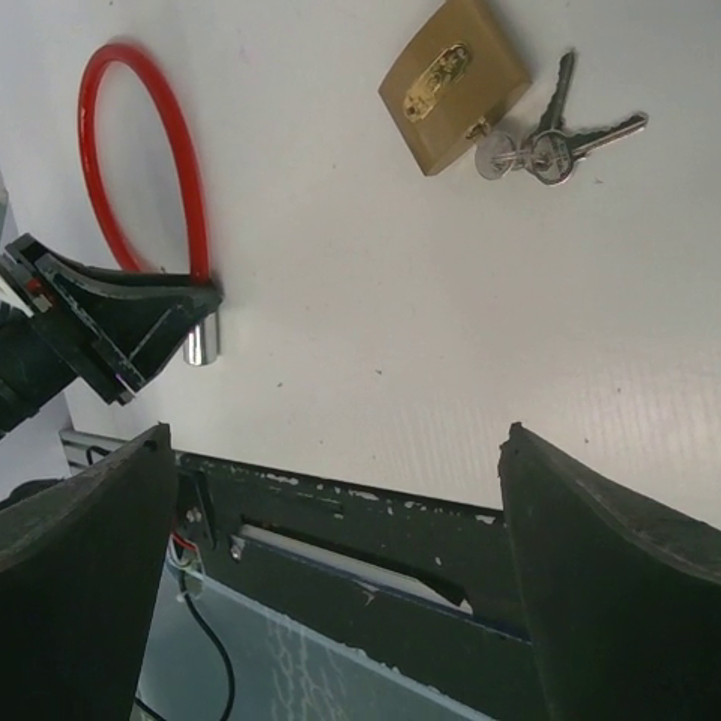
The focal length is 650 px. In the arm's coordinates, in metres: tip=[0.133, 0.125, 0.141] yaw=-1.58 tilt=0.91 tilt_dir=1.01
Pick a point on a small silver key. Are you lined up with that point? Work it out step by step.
Small silver key: pixel (559, 149)
Where the gripper would land if lowered vertically: (628, 291)
Offset right in the picture ≈ -0.035 m
Offset up in the picture ≈ 0.046 m
Picture right, in the arm's axes = (cos(yaw), sin(yaw)) = (cos(-1.58), sin(-1.58)) = (-0.009, -1.000)
Picture up, in the arm's axes = (-sin(yaw), cos(yaw)) = (1.000, -0.009)
Move = offset right * picture right + offset up * picture up = -0.035 * (-0.009, -1.000) + 0.046 * (1.000, -0.009) = (0.046, 0.035) m
New position = tip + move = (0.133, 0.125) + (0.046, 0.035) = (0.179, 0.160) m
Length of the move = sqrt(0.046^2 + 0.035^2) = 0.058 m
Lined up (within 0.02 m)? 0.058 >= 0.02, so no
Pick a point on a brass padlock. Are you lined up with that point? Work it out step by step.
Brass padlock: pixel (458, 78)
Where the gripper would land if lowered vertically: (628, 291)
Offset right in the picture ≈ -0.075 m
Offset up in the picture ≈ 0.068 m
Picture right, in the arm's axes = (cos(yaw), sin(yaw)) = (cos(-1.58), sin(-1.58)) = (-0.009, -1.000)
Picture up, in the arm's axes = (-sin(yaw), cos(yaw)) = (1.000, -0.009)
Move = offset right * picture right + offset up * picture up = -0.075 * (-0.009, -1.000) + 0.068 * (1.000, -0.009) = (0.069, 0.074) m
New position = tip + move = (0.133, 0.125) + (0.069, 0.074) = (0.202, 0.199) m
Length of the move = sqrt(0.069^2 + 0.074^2) = 0.101 m
Lined up (within 0.02 m)? 0.101 >= 0.02, so no
